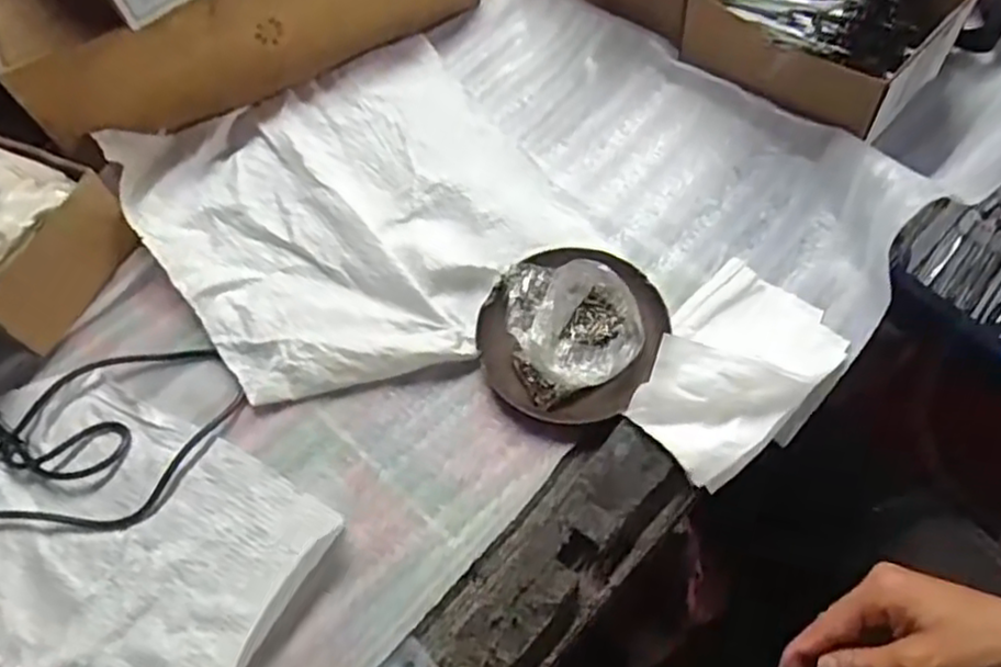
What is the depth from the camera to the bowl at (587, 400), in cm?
46.7
